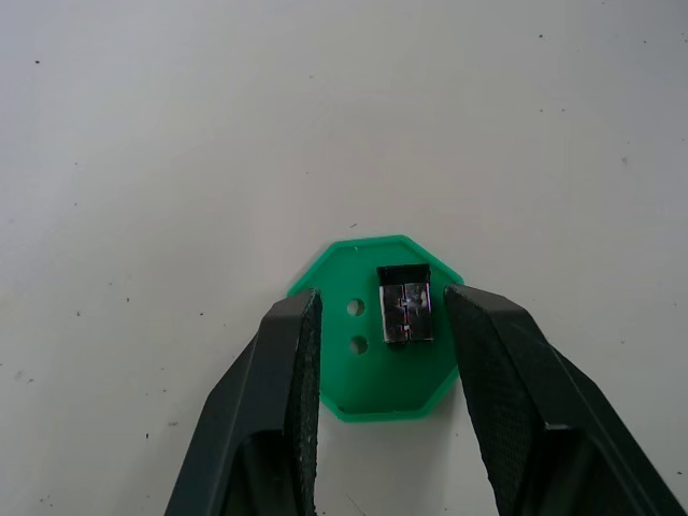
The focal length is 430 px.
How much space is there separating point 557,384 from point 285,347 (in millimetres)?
42

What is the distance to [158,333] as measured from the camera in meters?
0.12

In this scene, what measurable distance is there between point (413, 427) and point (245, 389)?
5.5 cm

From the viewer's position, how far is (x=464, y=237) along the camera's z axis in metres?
0.12

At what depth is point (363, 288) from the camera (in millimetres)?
114

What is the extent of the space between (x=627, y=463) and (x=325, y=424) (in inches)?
2.71

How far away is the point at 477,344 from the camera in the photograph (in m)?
0.08

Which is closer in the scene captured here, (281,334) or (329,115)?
(281,334)

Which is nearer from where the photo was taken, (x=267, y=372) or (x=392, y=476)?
(x=267, y=372)

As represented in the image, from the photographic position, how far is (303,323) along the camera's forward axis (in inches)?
3.00

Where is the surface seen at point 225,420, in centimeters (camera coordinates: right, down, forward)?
(-1.7, 2.3, 6.2)

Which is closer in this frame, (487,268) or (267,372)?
(267,372)

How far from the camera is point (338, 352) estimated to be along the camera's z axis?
0.11 m

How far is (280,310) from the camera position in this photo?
82 millimetres

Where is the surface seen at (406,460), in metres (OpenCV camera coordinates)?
(0.015, 0.048, 0.101)

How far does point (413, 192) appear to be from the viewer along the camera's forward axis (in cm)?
12.7

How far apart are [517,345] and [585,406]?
1.3 centimetres
